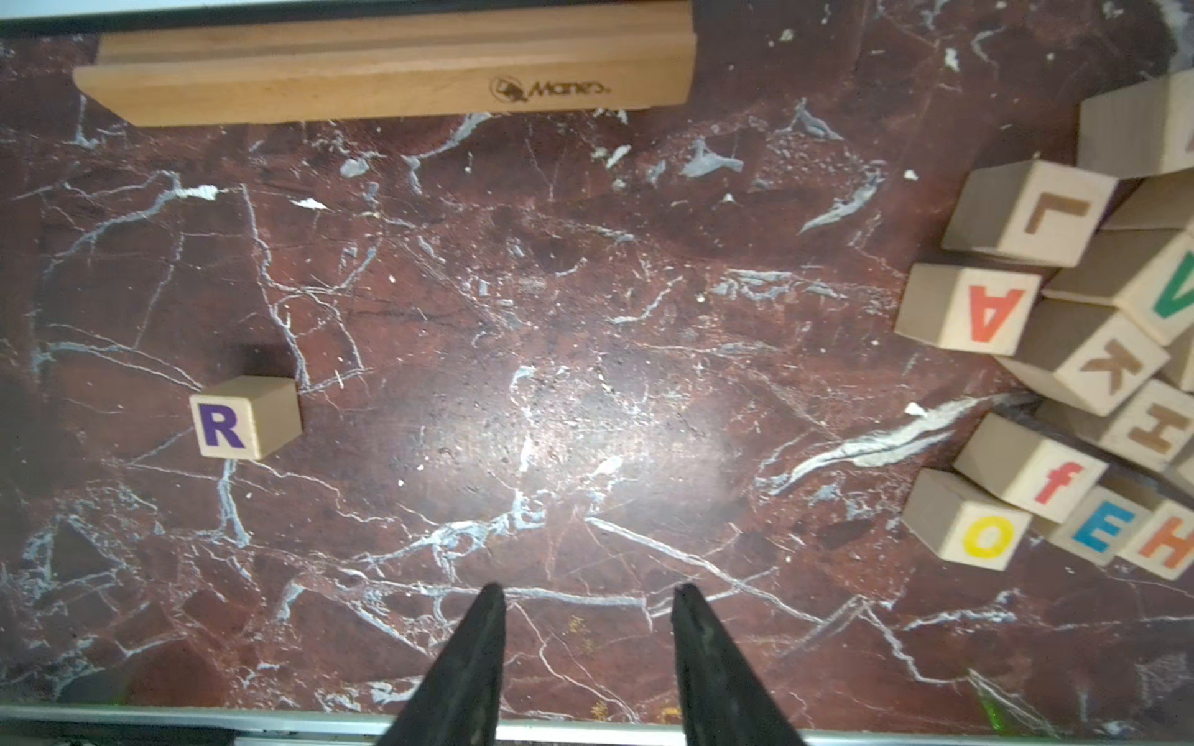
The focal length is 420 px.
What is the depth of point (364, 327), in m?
0.21
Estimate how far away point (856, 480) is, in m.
0.21
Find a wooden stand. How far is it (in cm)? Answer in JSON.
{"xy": [611, 55], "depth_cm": 12.1}
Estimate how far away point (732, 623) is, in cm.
24.2
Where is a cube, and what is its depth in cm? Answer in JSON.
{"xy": [242, 413], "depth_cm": 19.2}
